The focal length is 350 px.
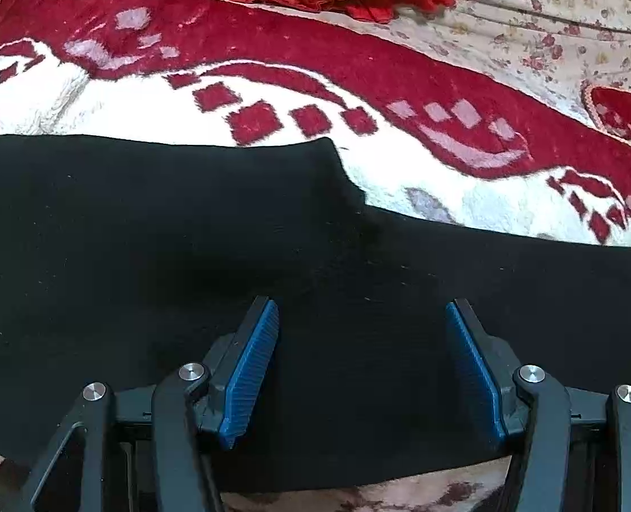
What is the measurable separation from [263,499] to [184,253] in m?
0.12

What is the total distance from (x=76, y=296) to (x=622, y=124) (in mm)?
632

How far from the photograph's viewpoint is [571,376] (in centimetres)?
14.3

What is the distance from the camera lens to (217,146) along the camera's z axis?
155 mm

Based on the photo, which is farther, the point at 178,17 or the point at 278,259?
the point at 178,17

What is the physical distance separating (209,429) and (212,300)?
6.4cm

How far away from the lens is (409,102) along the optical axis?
218 mm

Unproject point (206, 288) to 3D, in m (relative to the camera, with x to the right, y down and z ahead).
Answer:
(-0.041, 0.013, 0.127)

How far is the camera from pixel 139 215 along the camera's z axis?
0.12m

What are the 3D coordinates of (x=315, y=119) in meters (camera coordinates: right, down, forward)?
(-0.001, -0.078, 0.191)

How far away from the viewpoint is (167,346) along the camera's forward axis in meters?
0.12

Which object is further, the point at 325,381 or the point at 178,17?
the point at 178,17

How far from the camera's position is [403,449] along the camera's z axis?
0.13 meters

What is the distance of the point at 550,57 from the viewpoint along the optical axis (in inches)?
14.60

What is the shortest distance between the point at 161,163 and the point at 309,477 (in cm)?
14.2

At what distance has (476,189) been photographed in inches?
7.82

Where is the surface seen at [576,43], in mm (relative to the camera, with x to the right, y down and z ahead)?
(388, -318, 344)

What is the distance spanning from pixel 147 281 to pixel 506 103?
293 millimetres

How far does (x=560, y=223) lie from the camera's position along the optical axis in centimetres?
20.2

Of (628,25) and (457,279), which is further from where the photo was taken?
(628,25)

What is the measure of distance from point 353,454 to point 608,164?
0.36 metres

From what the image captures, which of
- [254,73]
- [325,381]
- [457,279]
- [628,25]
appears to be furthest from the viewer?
[628,25]

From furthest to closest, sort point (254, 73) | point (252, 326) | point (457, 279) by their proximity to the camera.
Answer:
point (254, 73), point (457, 279), point (252, 326)
